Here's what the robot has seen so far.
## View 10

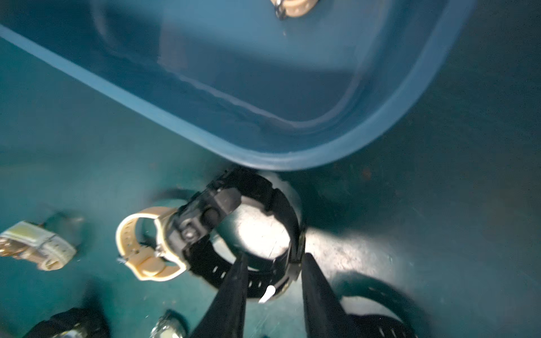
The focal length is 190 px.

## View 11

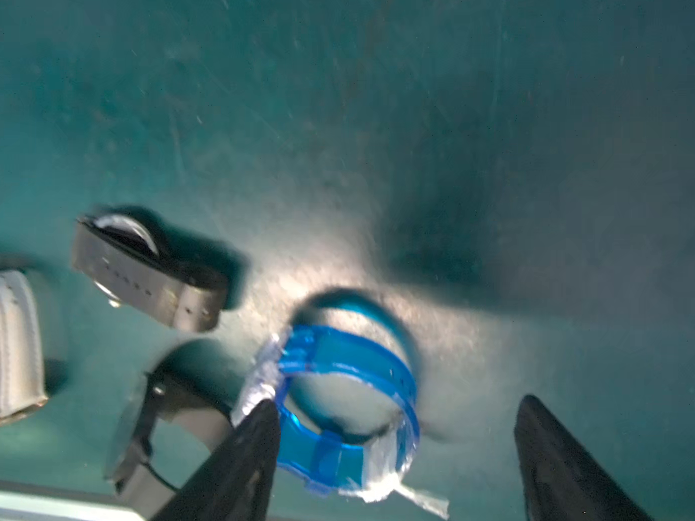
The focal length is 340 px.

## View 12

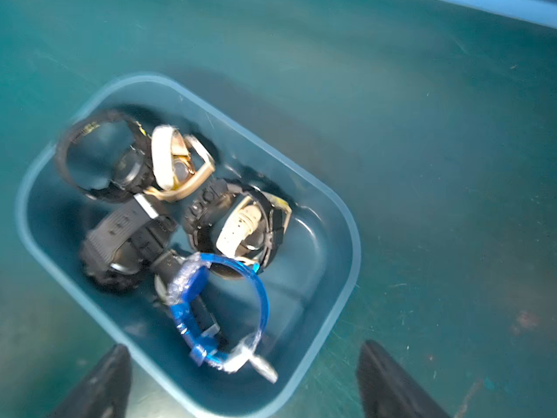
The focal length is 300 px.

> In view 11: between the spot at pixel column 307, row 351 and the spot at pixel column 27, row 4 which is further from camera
The spot at pixel column 27, row 4.
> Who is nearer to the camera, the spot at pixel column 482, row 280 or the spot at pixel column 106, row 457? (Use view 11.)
The spot at pixel column 482, row 280.
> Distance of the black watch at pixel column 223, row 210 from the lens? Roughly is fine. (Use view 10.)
Approximately 0.09 m.
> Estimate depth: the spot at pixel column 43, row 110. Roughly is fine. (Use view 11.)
Approximately 0.17 m.
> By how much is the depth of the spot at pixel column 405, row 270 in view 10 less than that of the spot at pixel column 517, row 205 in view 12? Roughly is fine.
0.19 m.
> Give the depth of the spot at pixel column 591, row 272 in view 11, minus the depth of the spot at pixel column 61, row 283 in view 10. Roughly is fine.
-0.07 m.
